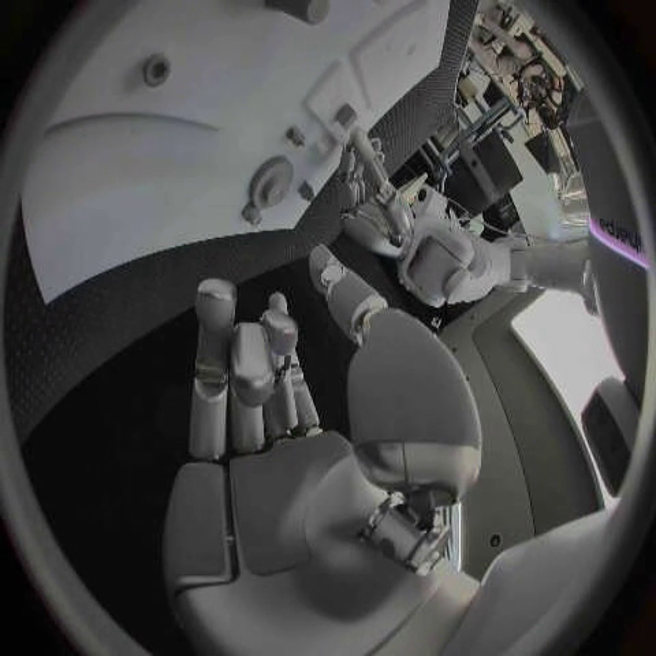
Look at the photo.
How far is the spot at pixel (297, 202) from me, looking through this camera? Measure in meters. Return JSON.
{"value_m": 0.295}

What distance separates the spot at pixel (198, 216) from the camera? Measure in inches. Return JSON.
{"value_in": 5.8}

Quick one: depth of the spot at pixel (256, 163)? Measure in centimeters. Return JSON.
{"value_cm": 15.5}

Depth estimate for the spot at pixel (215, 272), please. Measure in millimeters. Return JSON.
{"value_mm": 262}

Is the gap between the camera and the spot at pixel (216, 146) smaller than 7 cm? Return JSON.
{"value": false}

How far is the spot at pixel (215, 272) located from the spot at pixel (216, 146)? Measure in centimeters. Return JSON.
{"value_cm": 18.4}

